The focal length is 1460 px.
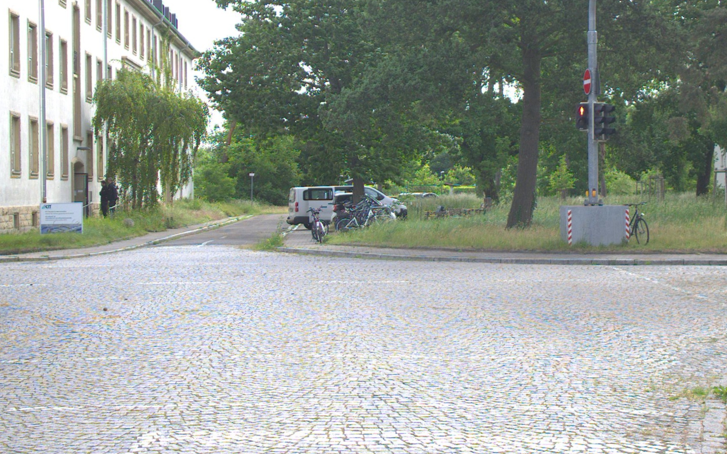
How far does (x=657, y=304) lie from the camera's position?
1985 cm

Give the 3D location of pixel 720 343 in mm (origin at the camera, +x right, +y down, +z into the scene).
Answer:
(3660, 1185, 14918)

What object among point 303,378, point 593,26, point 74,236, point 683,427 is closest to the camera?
point 683,427

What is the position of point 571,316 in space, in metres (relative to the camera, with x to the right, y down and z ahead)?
(2.55, 1.09, 17.82)

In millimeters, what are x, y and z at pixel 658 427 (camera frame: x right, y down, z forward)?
(1981, 1340, 9779)

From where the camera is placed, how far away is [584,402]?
423 inches

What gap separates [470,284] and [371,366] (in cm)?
1118

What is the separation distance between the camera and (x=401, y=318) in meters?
17.4

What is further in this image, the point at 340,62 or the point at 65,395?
the point at 340,62

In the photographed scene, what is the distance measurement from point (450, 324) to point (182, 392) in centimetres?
588

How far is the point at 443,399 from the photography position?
10.8m

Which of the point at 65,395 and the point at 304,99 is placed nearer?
the point at 65,395

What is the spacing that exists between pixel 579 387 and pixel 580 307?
25.5ft

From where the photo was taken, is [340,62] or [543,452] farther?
[340,62]

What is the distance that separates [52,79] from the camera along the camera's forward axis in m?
53.9

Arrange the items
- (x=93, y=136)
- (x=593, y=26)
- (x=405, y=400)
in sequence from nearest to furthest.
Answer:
1. (x=405, y=400)
2. (x=593, y=26)
3. (x=93, y=136)

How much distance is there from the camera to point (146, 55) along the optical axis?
7857 cm

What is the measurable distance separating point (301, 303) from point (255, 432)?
410 inches

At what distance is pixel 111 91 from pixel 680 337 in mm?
51008

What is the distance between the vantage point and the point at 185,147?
64648mm

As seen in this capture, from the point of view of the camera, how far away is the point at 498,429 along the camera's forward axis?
374 inches

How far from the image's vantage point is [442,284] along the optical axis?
932 inches

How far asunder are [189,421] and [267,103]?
4381cm
